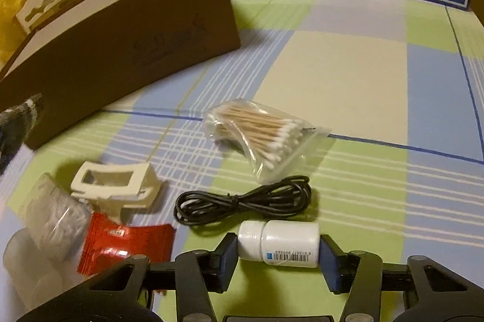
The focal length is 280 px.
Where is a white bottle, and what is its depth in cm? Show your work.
Position in the image: (277, 242)
Endpoints: (277, 265), (279, 220)
Apparent span = √((279 - 277)² + (265 - 220)²) = 45 px
Real span ≈ 2.3 cm
Distance = focal length × real span / apparent span = 280 × 2.3 / 45 = 14.3 cm
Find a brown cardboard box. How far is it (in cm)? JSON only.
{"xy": [160, 20], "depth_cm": 24.8}
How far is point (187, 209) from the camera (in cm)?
18.6
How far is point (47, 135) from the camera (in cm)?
27.9
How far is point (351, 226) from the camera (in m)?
0.180
